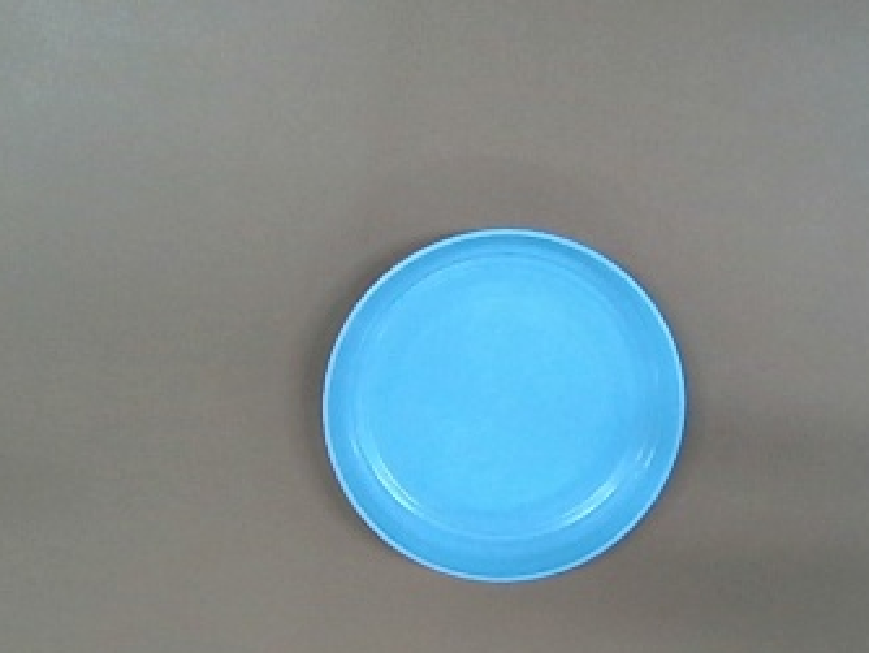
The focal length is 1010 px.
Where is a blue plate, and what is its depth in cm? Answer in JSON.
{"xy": [506, 368], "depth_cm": 56.0}
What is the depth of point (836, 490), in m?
0.595
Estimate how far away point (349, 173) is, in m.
0.538
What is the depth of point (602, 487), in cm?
57.4
